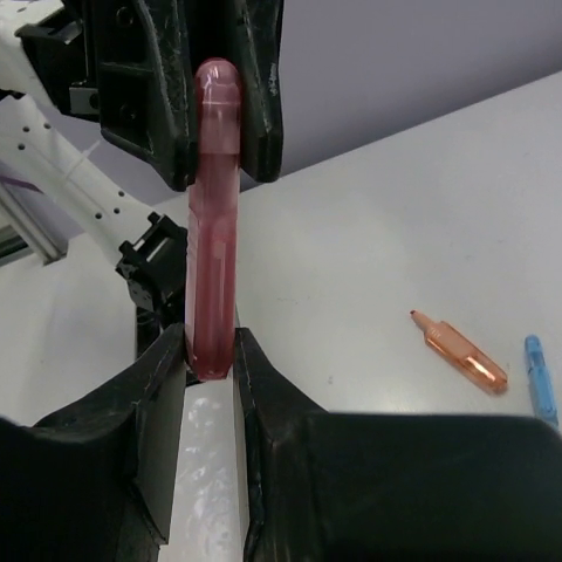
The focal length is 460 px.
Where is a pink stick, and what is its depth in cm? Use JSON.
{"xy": [214, 221], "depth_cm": 12.0}
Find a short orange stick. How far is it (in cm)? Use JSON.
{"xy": [461, 354], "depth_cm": 42.3}
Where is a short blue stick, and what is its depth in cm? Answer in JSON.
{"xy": [541, 381], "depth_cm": 37.4}
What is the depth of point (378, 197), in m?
0.632
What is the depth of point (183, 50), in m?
0.111
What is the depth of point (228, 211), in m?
0.121
